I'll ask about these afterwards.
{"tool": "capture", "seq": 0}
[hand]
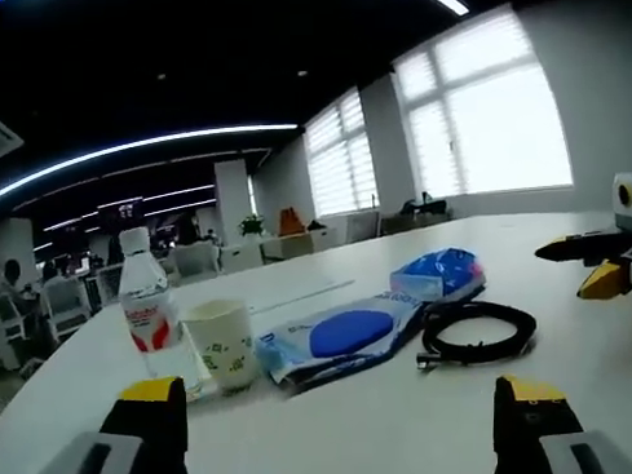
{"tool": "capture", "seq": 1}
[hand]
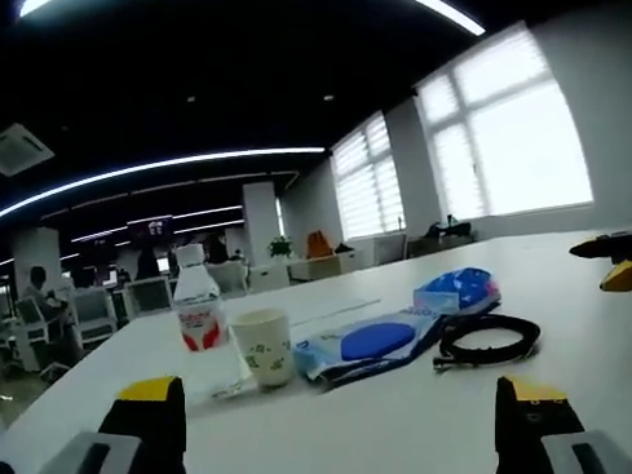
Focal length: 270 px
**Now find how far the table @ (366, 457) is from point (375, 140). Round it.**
About 413 centimetres.

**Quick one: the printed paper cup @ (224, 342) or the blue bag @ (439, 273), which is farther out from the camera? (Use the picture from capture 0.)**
The blue bag.

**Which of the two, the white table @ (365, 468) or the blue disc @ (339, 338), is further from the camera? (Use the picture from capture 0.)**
The blue disc.

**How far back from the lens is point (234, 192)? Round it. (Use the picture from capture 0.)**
About 516 centimetres.

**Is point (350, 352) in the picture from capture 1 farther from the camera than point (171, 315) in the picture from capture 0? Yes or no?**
Yes.

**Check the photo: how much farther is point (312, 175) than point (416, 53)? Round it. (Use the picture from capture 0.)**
About 232 centimetres.

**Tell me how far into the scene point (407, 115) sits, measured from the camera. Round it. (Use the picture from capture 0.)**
About 284 centimetres.

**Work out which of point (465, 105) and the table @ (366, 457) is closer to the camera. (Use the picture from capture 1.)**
The table @ (366, 457).

